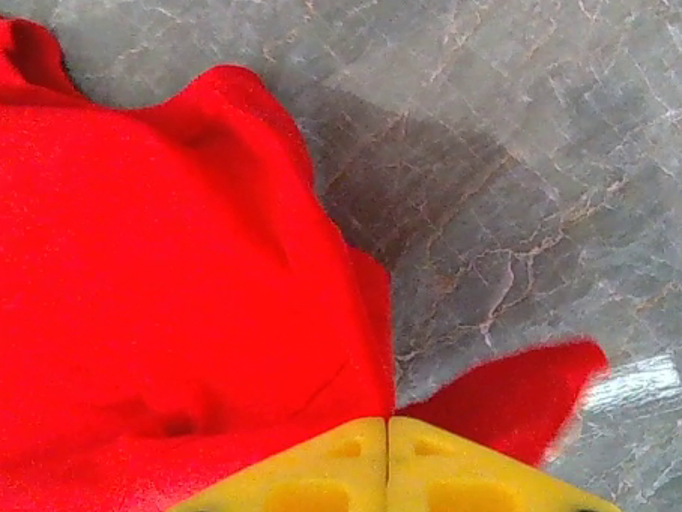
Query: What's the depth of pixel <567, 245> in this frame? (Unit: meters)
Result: The camera is 0.243 m from pixel <567, 245>.
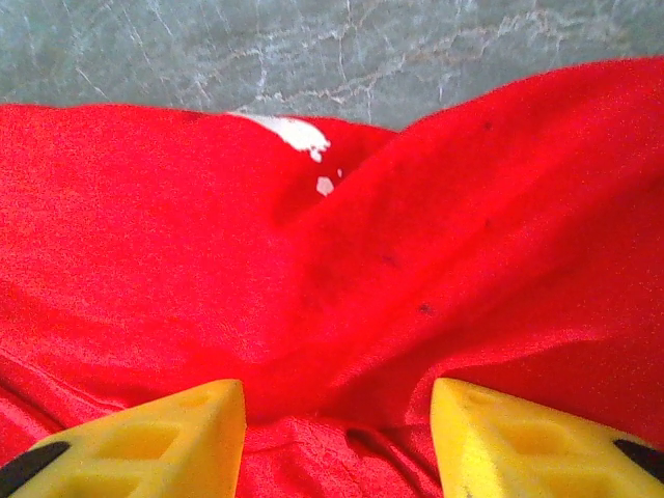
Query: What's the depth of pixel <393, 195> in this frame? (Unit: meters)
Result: The camera is 0.104 m from pixel <393, 195>.
